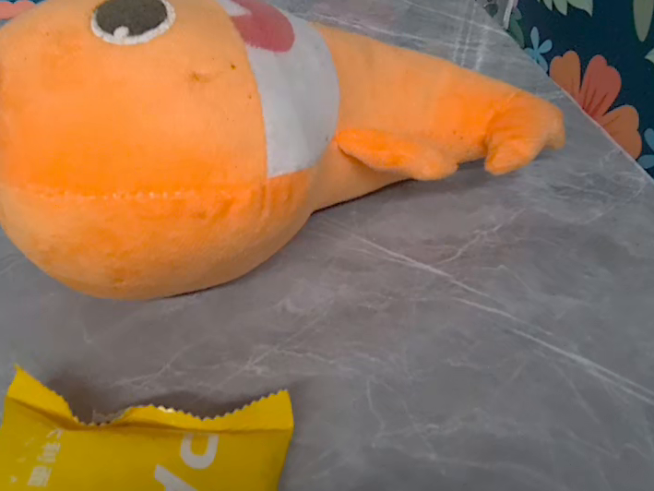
shallower of the spot at (594,461) and the spot at (205,179)	spot at (205,179)
greater camera distance (the spot at (389,26), the spot at (532,458))	spot at (389,26)
the spot at (4,338) depth value (millimetres)	215
depth order the spot at (445,17) vs the spot at (46,315) - farther	spot at (445,17)
the spot at (205,179)–the spot at (46,315) distance (millimetres)	100
